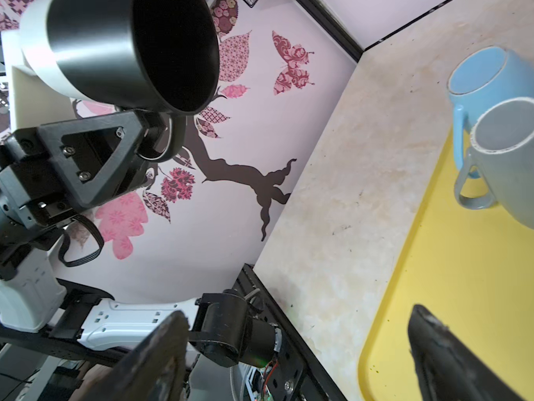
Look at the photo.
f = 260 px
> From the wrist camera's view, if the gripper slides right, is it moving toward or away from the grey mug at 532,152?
toward
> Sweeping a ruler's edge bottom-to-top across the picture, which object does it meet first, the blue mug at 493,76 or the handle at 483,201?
the handle
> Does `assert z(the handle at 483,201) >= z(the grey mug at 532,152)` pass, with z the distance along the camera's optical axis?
yes
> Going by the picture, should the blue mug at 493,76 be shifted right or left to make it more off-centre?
right
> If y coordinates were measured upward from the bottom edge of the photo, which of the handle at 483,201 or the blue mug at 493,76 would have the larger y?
the blue mug
